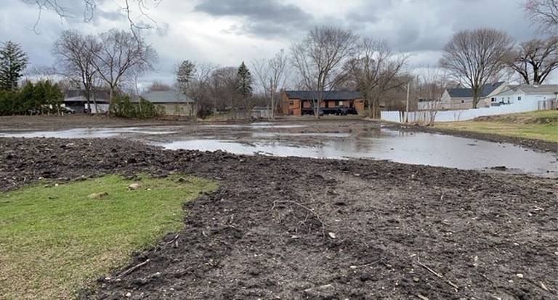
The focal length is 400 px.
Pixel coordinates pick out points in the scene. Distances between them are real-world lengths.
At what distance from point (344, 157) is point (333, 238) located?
33.2ft

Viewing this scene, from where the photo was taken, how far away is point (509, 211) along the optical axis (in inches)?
216

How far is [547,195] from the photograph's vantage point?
22.3 ft

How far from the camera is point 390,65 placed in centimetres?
6744

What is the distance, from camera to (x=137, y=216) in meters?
4.88

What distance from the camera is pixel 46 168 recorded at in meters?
8.32

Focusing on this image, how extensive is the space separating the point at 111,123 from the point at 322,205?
4403 cm

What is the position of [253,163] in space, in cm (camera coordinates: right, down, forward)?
(-61, 33, 961)

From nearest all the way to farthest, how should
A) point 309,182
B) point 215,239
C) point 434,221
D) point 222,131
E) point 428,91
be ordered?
point 215,239 < point 434,221 < point 309,182 < point 222,131 < point 428,91

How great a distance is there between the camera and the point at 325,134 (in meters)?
28.2

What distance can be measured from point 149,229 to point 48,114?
53.9m

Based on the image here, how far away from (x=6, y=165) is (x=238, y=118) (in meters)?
52.8

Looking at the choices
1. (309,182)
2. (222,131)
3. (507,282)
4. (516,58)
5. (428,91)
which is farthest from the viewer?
(516,58)

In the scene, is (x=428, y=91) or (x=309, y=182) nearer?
(x=309, y=182)

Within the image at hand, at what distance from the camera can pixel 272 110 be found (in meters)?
66.8

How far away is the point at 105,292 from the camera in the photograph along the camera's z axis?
2.93m

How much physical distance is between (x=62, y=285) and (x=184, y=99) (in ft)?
240

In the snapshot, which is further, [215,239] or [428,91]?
[428,91]

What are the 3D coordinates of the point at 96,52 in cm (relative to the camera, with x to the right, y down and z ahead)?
(-2585, -1377, 5719)

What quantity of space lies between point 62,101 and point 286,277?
2532 inches

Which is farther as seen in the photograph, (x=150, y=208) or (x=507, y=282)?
(x=150, y=208)

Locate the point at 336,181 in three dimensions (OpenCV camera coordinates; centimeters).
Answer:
(109, 59, 770)

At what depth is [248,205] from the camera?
5531mm
